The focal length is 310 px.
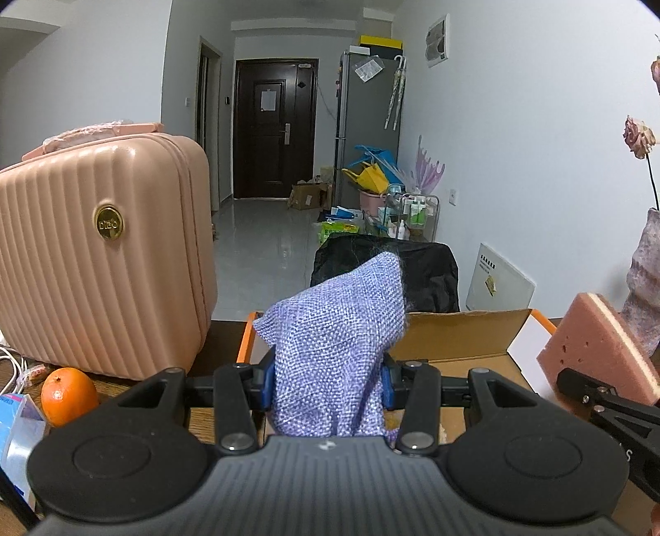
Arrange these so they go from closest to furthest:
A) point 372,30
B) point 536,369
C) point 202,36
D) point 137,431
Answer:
point 137,431, point 536,369, point 202,36, point 372,30

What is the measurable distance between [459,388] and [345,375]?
0.139 feet

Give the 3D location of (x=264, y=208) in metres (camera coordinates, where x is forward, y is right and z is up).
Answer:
(3.924, -0.840, 0.881)

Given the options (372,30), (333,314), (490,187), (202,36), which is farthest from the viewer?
(372,30)

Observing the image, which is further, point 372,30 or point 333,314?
point 372,30

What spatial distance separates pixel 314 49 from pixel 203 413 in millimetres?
4622

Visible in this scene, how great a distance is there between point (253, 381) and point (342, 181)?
8.962ft

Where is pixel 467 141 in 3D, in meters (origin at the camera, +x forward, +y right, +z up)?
(1.364, 0.715, 0.693)

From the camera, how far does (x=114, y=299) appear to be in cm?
21.1

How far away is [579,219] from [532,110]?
467mm

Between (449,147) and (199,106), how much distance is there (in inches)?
106.88

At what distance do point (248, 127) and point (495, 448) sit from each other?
4.619 meters

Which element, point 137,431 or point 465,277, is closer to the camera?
point 137,431

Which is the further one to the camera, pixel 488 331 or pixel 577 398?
pixel 488 331

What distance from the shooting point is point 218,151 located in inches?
133.99

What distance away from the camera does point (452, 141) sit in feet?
5.060

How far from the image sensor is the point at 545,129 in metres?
0.789

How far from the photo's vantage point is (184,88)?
2.206 metres

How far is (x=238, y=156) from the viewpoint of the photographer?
4132 mm

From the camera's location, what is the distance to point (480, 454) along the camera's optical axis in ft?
0.167

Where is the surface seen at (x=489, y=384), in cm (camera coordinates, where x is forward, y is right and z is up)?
(8.7, 5.3, -3.6)

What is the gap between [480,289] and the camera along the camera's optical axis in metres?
1.263

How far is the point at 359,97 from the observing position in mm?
2368
